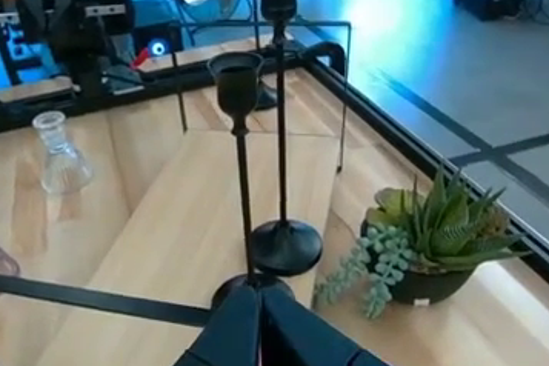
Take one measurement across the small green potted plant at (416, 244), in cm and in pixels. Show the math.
True size ≈ 13.7 cm
Edges: (341, 265), (508, 219)
Apparent size = √((508 - 341)² + (265 - 219)²) = 173 px
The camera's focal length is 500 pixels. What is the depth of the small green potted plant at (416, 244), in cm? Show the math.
Distance = focal length · true size / apparent size = 500 · 13.7 / 173 = 39.6 cm
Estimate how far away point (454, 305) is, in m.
0.45
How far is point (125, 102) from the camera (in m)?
0.83
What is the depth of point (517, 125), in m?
2.21
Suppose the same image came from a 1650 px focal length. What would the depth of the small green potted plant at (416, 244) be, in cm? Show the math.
Distance = focal length · true size / apparent size = 1650 · 13.7 / 173 = 130.7 cm
